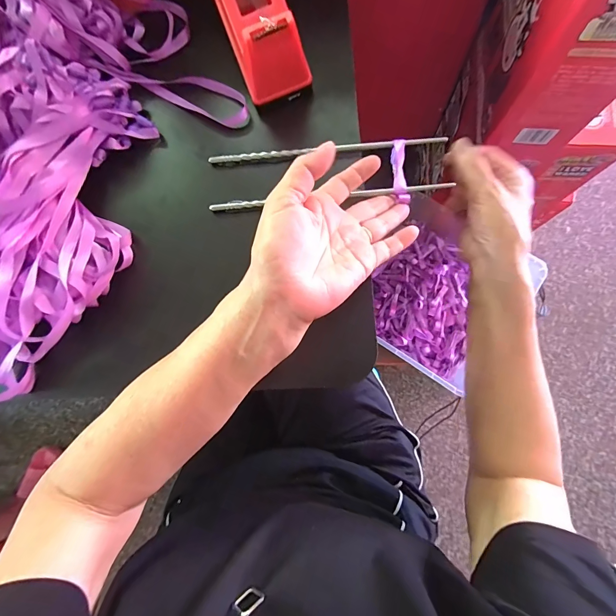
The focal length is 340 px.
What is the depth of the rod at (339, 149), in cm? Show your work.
Opposite edges: (208, 161), (448, 138)
Physical size ≈ 22.8 cm
Apparent size = sqrt((448 - 208)^2 + (161 - 138)^2) = 241 px
Depth = focal length * physical size / apparent size = 340 * 22.8 / 241 = 32.2 cm
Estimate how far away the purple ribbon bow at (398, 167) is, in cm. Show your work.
Opposite edges: (396, 139), (402, 202)
Physical size ≈ 5.8 cm
Apparent size = sqrt((402 - 396)^2 + (202 - 139)^2) = 63 px
Depth = focal length * physical size / apparent size = 340 * 5.8 / 63 = 31.3 cm
